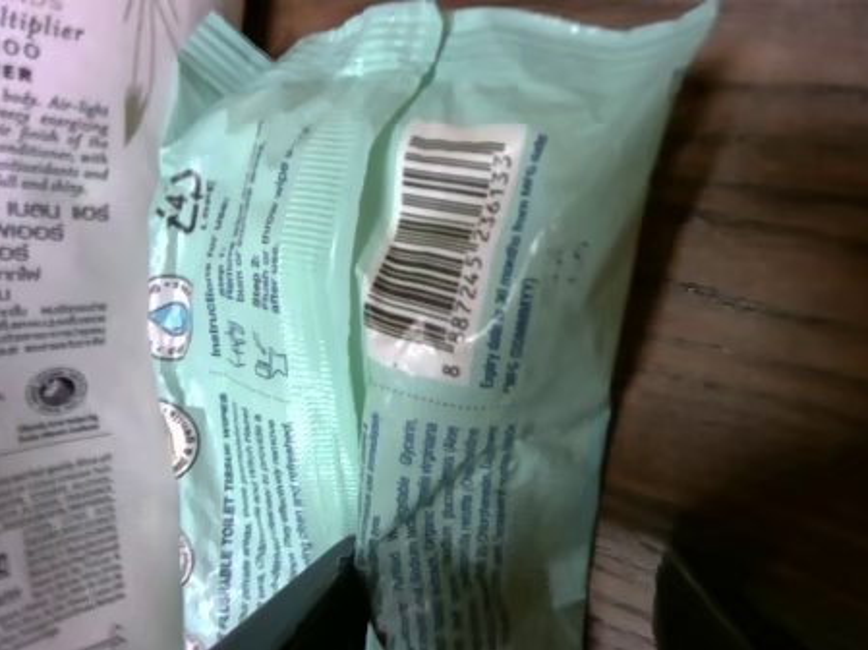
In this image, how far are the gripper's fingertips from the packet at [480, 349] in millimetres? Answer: 39
